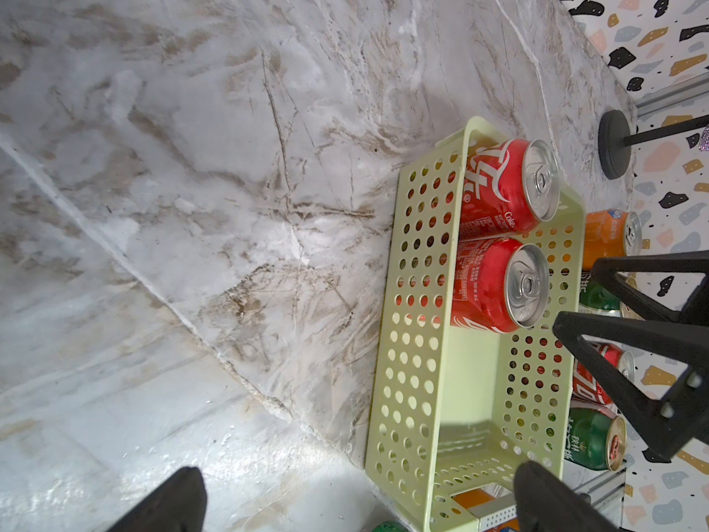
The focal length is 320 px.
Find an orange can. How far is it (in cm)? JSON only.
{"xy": [613, 228], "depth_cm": 34.0}
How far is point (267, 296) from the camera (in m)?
0.237
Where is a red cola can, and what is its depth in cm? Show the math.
Location: (502, 267)
Edge pixels: (454, 280), (548, 289)
Size in pixels = sqrt((548 - 454)^2 + (289 - 280)^2) = 94 px
Real size ≈ 6.8 cm
Depth = focal length * real size / size in pixels = 320 * 6.8 / 94 = 23.1 cm
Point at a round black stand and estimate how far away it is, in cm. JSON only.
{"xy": [613, 124], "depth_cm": 56.6}
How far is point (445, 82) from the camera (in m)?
0.339
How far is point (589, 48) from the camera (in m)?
0.534
